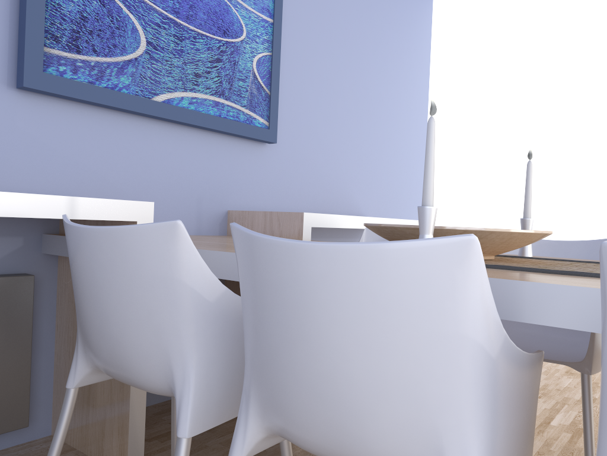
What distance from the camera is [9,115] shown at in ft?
5.66

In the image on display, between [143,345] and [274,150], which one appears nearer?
[143,345]

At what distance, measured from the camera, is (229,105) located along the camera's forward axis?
7.90 feet

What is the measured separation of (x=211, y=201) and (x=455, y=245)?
74.2 inches

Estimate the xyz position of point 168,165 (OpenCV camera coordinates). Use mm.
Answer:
(-574, -266, 2238)

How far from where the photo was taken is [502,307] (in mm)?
871

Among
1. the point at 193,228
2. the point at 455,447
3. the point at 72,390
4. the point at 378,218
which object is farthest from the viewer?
the point at 378,218

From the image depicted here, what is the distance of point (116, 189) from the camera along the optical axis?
2045 millimetres

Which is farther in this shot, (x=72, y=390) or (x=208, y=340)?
(x=72, y=390)

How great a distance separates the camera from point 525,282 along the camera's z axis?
0.85m

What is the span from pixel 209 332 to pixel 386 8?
3199mm

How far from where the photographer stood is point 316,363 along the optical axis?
0.77 m

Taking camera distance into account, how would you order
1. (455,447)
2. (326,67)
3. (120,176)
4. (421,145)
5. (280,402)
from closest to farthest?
1. (455,447)
2. (280,402)
3. (120,176)
4. (326,67)
5. (421,145)

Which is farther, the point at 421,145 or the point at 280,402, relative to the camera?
the point at 421,145

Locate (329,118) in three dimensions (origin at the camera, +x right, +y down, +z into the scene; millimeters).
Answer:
(159, -658, 3162)

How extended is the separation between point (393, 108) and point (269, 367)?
3197mm

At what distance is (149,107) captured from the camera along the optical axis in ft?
6.77

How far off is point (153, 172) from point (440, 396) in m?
1.74

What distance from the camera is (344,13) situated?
3.24 meters

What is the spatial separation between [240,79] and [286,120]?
1.47 feet

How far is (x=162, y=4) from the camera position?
210cm

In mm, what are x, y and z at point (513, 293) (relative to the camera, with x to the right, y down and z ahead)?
(344, 106, 862)

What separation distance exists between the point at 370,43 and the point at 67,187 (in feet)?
7.63
